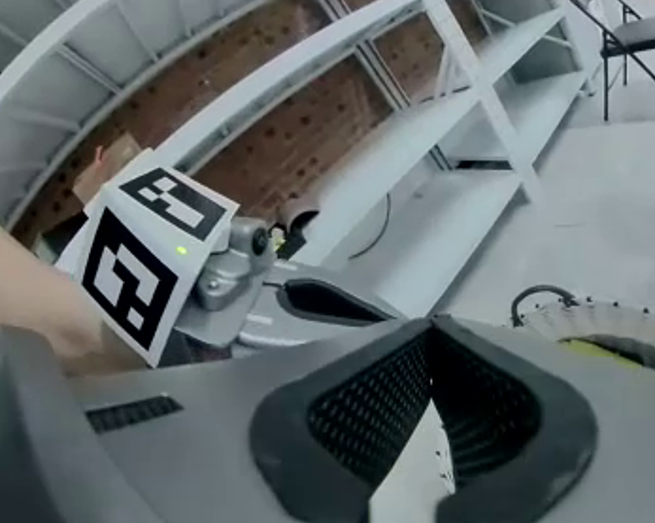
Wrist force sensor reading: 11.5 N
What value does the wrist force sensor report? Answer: It reports 11.5 N.
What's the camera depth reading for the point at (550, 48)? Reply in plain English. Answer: Roughly 101.5 cm from the viewpoint.
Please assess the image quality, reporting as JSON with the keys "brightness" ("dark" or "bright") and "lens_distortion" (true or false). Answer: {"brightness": "bright", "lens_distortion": true}
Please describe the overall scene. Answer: The view shows grey gripper hardware with dark, textured fingers in the foreground and a white block bearing black-and-white markers to the left. Behind them stand pale shelves or racks with a brown surface visible between them. A light-coloured floor and part of a dark chair appear towards the upper right.
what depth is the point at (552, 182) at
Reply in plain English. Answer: Maybe 96.3 cm.
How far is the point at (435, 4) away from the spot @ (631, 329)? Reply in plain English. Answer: 104.1 cm
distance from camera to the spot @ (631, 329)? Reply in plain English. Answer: 30.3 cm, roughly.
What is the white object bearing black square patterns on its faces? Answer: It is a block carrying printed fiducial markers.
